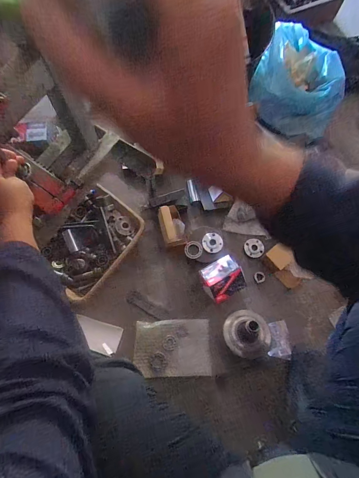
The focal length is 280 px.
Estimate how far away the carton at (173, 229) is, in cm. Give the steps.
Edges: (166, 205), (176, 247)
Actual size ≈ 10.9 cm
Apparent size = √((176 − 166)² + (247 − 205)²) = 43 px
Depth = focal length × actual size ÷ apparent size = 280 × 10.9 ÷ 43 = 71.0 cm
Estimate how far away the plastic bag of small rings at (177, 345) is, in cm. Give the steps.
Edges: (133, 349), (210, 349)
Actual size ≈ 18.8 cm
Apparent size = 210 − 133 = 77 px
Depth = focal length × actual size ÷ apparent size = 280 × 18.8 ÷ 77 = 68.4 cm
